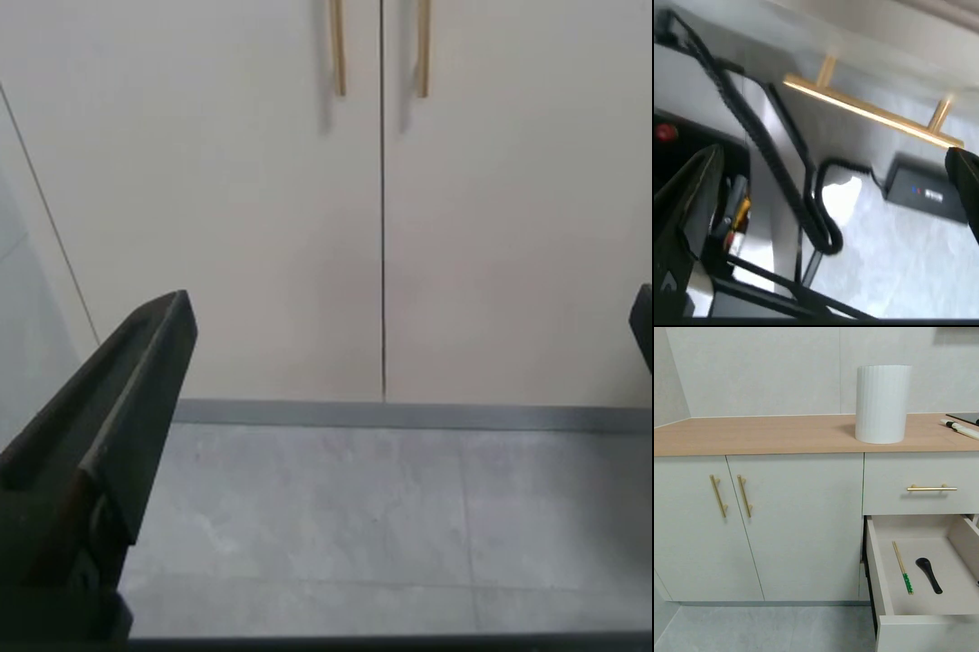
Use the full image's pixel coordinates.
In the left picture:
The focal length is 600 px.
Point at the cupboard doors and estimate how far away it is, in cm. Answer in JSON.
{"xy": [375, 181], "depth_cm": 61.9}
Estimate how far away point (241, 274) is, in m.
0.70
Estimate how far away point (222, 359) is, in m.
0.78
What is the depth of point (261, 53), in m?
0.54
